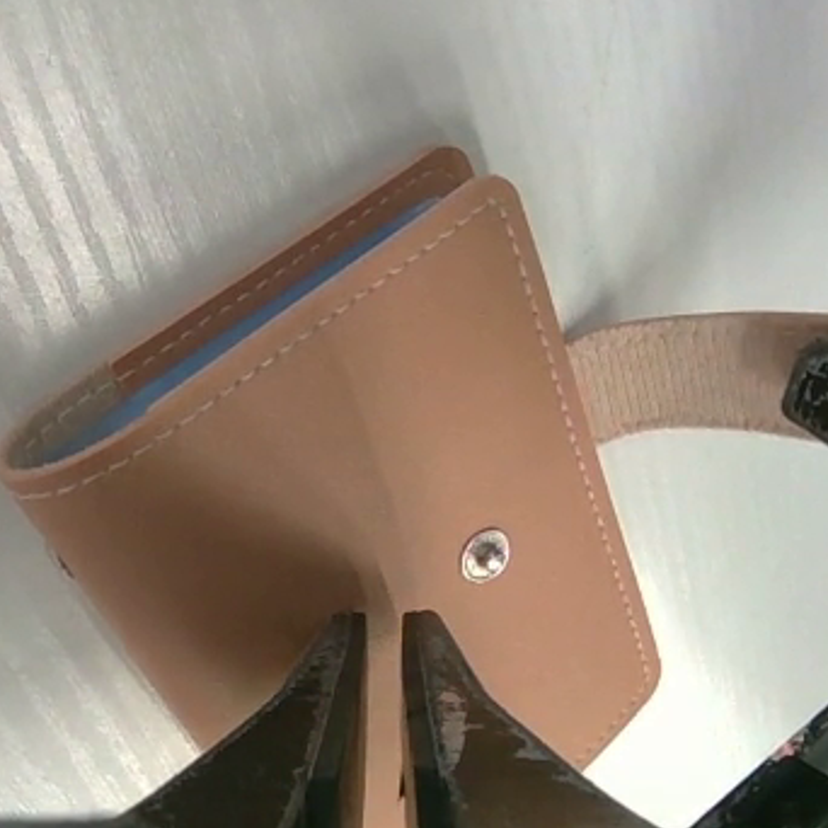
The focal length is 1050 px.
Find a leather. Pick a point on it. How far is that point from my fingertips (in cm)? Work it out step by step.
Where the fingertips would meet: pixel (381, 628), depth ≈ 14.9 cm
Leather: pixel (282, 504), depth ≈ 13.4 cm
Forward = object depth − fingertip depth = 13.4 − 14.9 = -1.5 cm
Right of the fingertips ≈ -1.3 cm
Down from the fingertips ≈ -1.8 cm
Total distance = √(forward² + right² + down²) = √((-1.5)² + (-1.3)² + (-1.8)²) = 2.7 cm
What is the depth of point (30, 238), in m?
0.122
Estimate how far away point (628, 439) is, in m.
0.193
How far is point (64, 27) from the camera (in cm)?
11.5
